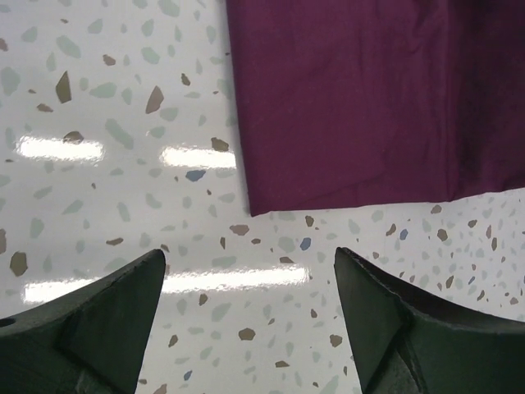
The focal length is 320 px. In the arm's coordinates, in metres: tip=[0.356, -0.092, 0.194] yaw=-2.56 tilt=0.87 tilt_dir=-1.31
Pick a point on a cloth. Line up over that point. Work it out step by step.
Cloth: at (378, 102)
Spot straight below the gripper: (193, 219)
Gap right in the image ≈ 0.199 m
Gap up in the image ≈ 0.128 m
Image right, in the arm's axes = (cos(yaw), sin(yaw)) = (cos(-2.56), sin(-2.56)) = (-0.836, -0.549)
Image up, in the arm's axes = (-sin(yaw), cos(yaw)) = (0.549, -0.836)
Move = gap right × image right + gap up × image up = 0.199 × (-0.836, -0.549) + 0.128 × (0.549, -0.836) = (-0.096, -0.216) m
New position = tip + move = (0.356, -0.092) + (-0.096, -0.216) = (0.260, -0.308) m
Distance to move = √((-0.096)² + (-0.216)²) = 0.236 m
Already lined up (within 0.02 m)? 0.236 ≥ 0.02, so no
